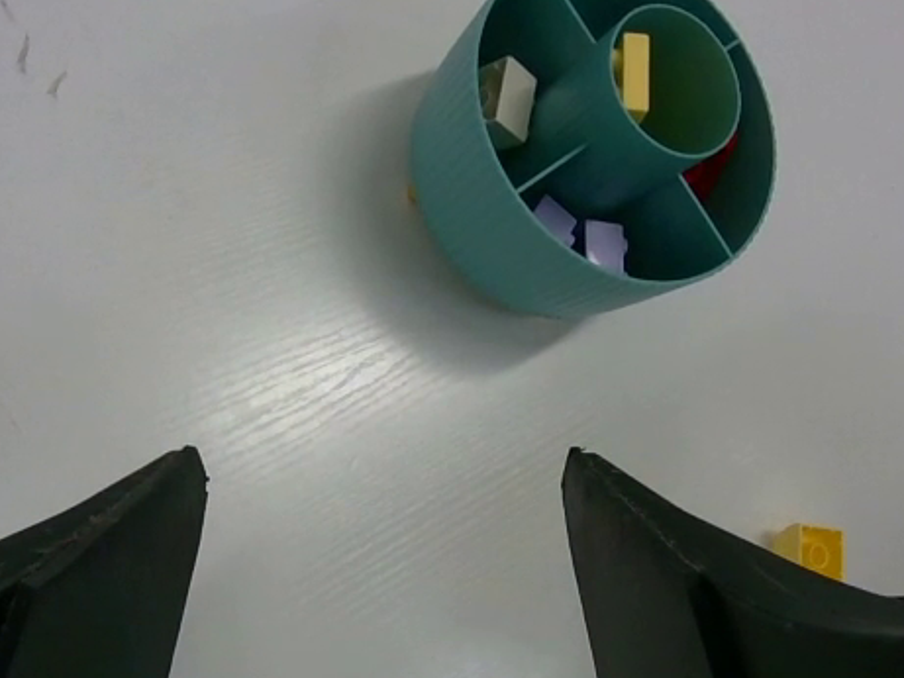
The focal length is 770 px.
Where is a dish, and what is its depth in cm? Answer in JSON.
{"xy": [506, 238], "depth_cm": 30.6}
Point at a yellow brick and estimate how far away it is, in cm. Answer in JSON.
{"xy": [636, 63], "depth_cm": 28.5}
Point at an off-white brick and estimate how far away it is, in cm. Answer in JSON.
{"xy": [510, 96], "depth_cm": 32.0}
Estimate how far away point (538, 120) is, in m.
0.327
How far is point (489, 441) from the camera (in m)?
0.368
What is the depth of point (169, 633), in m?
0.131
